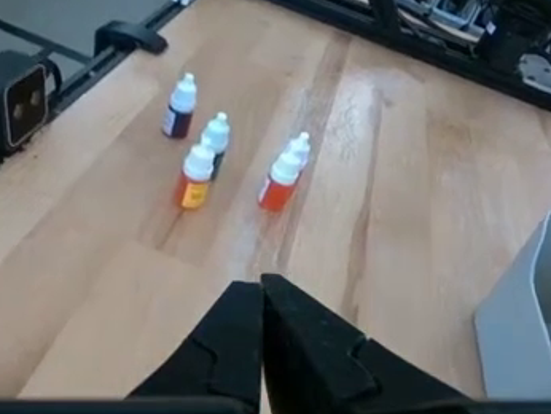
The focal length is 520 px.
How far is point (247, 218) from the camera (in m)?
0.337
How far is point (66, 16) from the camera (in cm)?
224.8
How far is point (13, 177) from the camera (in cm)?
31.1
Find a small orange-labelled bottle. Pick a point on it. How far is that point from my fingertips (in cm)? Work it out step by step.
Where the fingertips would meet: at (262, 296), depth: about 10.9 cm
Small orange-labelled bottle: at (198, 167), depth: about 30.7 cm
Forward = object depth - fingertip depth = 30.7 - 10.9 = 19.8 cm
Right of the fingertips: about -1.8 cm
Down from the fingertips: about -4.2 cm
Total distance = sqrt(forward^2 + right^2 + down^2) = sqrt(19.8^2 + (-1.8)^2 + (-4.2)^2) = 20.3 cm
